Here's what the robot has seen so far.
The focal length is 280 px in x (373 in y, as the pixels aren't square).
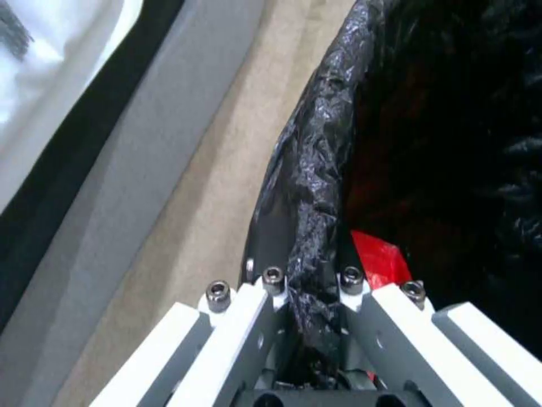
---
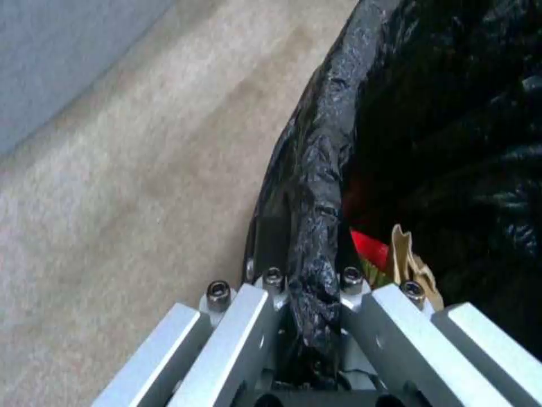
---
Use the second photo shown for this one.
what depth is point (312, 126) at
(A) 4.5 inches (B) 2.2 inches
A
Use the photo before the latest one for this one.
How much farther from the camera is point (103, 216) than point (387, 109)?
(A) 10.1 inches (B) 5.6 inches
A
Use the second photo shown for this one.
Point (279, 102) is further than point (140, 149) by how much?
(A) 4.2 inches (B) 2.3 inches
A
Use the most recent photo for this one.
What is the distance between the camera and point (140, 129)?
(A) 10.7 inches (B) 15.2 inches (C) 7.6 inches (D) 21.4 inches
B
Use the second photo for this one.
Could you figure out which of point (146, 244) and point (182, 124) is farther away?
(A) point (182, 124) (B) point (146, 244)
A
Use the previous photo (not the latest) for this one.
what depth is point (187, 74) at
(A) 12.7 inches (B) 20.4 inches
B
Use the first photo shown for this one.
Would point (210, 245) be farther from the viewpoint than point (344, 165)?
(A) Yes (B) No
A
